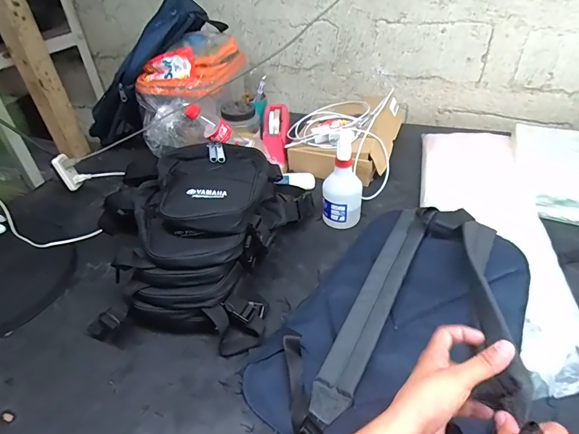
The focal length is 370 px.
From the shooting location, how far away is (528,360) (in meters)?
0.51

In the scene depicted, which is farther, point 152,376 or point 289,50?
point 289,50

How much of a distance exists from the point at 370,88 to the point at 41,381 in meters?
1.08

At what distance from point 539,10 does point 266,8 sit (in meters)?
0.73

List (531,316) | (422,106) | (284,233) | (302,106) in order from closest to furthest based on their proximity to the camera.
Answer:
(531,316)
(284,233)
(422,106)
(302,106)

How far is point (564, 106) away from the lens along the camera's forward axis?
1000 mm

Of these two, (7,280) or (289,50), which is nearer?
(7,280)

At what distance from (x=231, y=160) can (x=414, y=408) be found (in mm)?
541

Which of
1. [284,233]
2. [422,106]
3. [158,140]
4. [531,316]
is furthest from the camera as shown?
[422,106]

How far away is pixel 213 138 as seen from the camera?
81.9 centimetres

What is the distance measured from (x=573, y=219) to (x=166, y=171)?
788 millimetres

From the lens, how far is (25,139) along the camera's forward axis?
1216mm

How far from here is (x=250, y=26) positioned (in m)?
1.19

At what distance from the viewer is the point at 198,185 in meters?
0.62

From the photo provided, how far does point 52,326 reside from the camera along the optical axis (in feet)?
1.99

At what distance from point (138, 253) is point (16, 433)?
26.9cm

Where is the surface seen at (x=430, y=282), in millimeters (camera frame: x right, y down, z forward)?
(223, 104, 588)

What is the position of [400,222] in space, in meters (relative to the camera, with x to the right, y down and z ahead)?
(0.196, 0.009, 0.657)

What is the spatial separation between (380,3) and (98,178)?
2.850ft

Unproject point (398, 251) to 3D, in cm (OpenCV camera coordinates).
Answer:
(18.0, 5.8, 61.7)

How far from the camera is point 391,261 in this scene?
23.85 inches

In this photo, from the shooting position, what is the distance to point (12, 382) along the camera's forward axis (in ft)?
1.77

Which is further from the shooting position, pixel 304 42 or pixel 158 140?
pixel 304 42
